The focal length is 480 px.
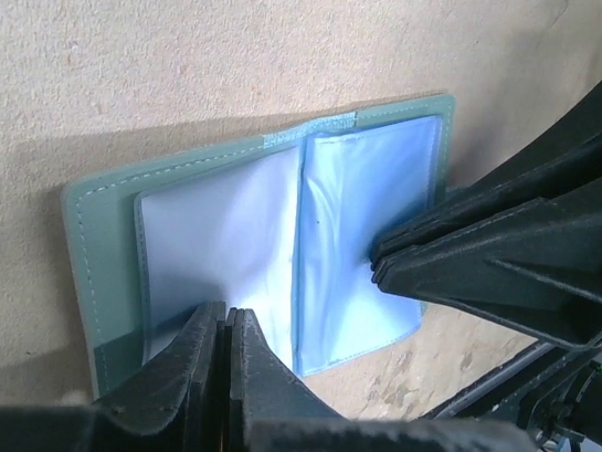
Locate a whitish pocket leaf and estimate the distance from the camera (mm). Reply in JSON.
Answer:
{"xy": [218, 229], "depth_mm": 142}

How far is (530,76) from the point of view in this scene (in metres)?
0.24

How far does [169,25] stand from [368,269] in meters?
0.12

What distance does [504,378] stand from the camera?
1.178 feet

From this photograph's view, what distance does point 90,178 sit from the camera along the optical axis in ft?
0.37

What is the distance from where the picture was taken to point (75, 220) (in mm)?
114

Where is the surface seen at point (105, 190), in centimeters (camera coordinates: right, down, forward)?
(-5.0, -0.9, 11.7)

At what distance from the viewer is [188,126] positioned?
0.13m

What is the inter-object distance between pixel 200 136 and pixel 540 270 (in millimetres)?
125

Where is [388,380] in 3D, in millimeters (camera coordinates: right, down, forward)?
(44, 79, 248)

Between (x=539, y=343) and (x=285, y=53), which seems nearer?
(x=285, y=53)

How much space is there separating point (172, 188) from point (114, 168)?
1.7cm

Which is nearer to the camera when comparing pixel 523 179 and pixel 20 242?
pixel 20 242

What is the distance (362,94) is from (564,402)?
39.0 cm

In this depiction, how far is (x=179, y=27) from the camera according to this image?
11.8cm

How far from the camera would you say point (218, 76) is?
0.13m

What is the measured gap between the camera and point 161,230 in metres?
0.13

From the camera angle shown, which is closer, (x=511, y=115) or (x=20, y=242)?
(x=20, y=242)
